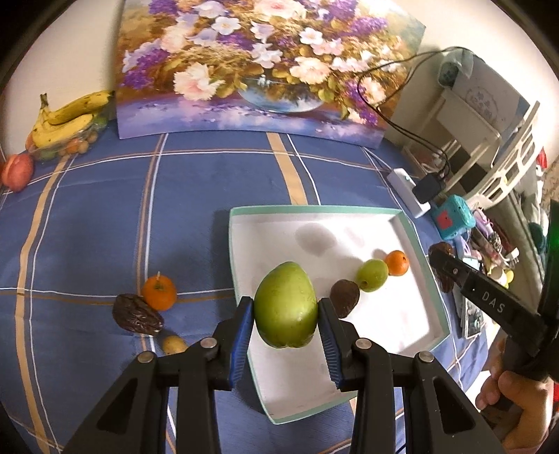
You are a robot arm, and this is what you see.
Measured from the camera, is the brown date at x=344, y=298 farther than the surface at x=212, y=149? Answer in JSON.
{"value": false}
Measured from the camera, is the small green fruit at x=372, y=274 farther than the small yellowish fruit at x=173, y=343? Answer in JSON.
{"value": true}
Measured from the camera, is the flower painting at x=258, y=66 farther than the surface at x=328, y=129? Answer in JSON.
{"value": false}
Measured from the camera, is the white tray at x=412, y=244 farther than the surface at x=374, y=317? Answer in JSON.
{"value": true}
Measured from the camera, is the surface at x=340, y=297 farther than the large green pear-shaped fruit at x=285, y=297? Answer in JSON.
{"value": true}
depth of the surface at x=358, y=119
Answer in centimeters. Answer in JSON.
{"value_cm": 39.9}
